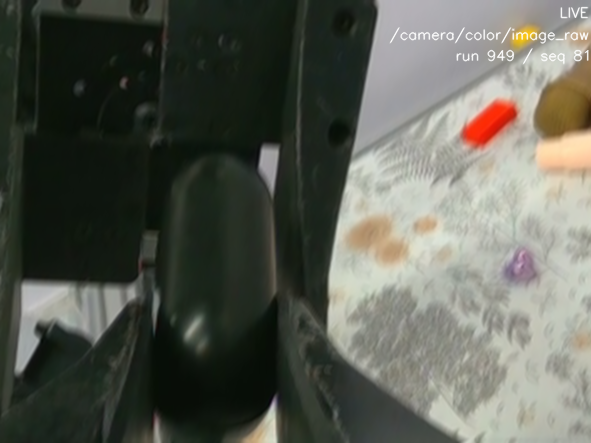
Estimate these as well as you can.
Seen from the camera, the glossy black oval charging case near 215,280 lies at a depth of 5.3 in.
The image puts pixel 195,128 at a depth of 8.6 in.
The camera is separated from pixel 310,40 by 8.1 in.
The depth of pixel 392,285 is 24.6 in.
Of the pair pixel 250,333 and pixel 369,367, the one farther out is pixel 369,367.
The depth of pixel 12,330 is 6.5 in.
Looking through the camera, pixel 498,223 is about 24.4 in away.
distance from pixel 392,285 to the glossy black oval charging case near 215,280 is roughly 19.7 in
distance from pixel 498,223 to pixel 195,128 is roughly 17.7 in
